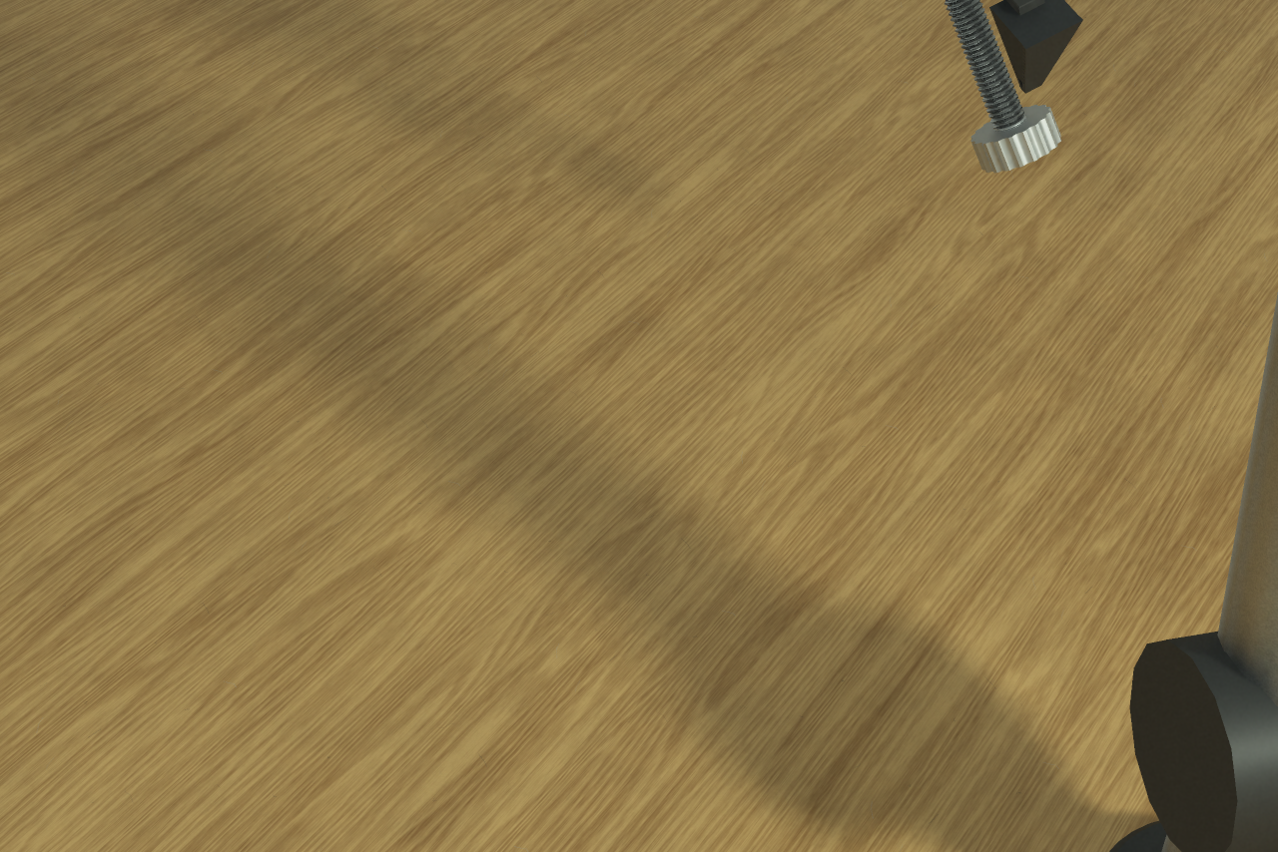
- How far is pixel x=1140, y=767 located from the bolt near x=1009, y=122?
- 0.397 meters
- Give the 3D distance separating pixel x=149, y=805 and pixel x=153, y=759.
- 0.031 meters
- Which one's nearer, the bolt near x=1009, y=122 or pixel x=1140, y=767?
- pixel x=1140, y=767
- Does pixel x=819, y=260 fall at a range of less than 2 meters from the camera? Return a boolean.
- true
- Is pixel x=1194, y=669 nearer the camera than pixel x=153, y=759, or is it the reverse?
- pixel x=1194, y=669
